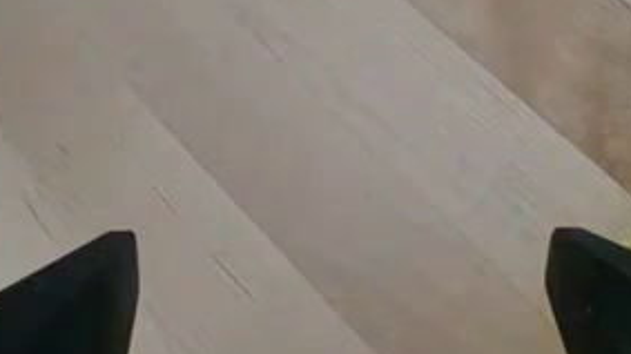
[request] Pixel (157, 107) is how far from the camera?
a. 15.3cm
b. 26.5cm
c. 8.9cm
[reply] b
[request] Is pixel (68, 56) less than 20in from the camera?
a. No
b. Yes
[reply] b
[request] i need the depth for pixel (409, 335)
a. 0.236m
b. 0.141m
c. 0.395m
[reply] a
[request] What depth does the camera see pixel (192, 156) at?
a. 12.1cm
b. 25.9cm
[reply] b
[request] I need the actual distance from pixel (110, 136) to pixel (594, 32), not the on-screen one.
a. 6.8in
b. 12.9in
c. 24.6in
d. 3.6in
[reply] a
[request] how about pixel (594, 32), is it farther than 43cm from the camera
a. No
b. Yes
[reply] a
